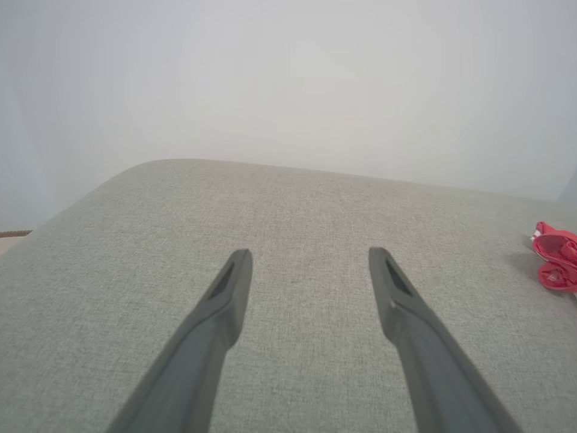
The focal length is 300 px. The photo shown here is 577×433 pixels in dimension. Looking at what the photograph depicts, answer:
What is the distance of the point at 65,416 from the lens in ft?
0.615

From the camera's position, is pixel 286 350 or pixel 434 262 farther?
pixel 434 262

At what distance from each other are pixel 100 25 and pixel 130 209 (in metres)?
0.503

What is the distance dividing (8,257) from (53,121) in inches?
23.48

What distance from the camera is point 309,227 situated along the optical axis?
0.348 metres

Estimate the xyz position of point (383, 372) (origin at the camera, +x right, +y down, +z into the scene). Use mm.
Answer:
(69, 114, 211)

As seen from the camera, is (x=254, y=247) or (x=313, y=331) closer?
(x=313, y=331)

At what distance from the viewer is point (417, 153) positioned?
2.255 feet

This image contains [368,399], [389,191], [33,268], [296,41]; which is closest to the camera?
[368,399]

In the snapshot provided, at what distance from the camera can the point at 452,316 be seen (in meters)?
0.245

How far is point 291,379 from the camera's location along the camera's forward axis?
208 mm

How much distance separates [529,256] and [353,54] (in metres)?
0.500

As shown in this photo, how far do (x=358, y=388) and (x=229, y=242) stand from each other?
18.7cm

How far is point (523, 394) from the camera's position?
0.198 meters

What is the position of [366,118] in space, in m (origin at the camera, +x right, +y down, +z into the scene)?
(0.180, -0.227, 0.659)

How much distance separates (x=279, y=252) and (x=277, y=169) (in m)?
0.246

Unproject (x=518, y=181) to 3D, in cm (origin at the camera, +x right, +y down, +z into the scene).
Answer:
(58.5, -8.8, 69.2)

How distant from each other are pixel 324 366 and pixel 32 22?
89.3cm

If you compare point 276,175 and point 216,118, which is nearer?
point 276,175

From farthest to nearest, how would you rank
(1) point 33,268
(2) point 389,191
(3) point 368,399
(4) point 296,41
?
1. (4) point 296,41
2. (2) point 389,191
3. (1) point 33,268
4. (3) point 368,399

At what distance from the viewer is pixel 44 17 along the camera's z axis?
63.0 cm

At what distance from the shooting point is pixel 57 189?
869 millimetres

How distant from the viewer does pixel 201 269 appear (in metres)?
0.290
